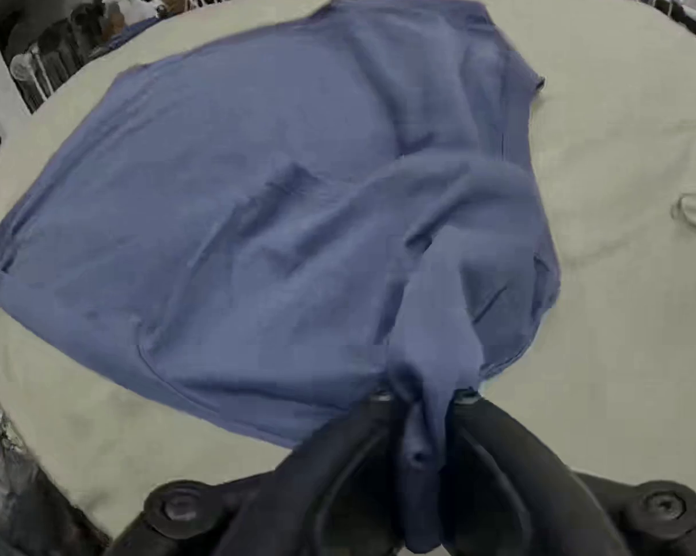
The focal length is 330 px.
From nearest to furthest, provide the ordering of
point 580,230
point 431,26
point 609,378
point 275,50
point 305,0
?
1. point 609,378
2. point 580,230
3. point 431,26
4. point 275,50
5. point 305,0

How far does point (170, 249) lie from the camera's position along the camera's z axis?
197 millimetres

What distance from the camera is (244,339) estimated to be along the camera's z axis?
0.507 feet

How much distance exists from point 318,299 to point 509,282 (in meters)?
0.086

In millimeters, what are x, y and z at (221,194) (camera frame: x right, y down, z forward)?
(-89, -54, 214)

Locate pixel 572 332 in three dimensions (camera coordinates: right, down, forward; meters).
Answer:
(0.098, 0.028, 0.122)

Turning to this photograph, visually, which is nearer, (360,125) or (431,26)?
(360,125)

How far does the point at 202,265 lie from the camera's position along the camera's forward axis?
0.183 m

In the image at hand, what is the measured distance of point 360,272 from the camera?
0.513 ft

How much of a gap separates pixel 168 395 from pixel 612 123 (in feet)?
1.153

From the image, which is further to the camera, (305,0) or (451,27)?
(305,0)

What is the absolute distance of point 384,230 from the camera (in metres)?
0.163

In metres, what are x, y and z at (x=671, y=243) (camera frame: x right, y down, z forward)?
(0.184, -0.014, 0.123)

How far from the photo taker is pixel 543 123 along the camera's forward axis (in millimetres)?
190

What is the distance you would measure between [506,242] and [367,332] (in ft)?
0.250

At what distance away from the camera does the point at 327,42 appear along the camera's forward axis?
306 millimetres

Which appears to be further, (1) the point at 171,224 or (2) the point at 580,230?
(1) the point at 171,224

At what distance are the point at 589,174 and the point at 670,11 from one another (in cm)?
334.5

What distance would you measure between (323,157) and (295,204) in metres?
0.044

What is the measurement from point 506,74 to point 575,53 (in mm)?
151

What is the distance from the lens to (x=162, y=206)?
0.733 feet

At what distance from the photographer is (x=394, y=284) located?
0.149 meters

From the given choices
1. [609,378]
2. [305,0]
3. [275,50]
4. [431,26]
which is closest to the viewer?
[609,378]
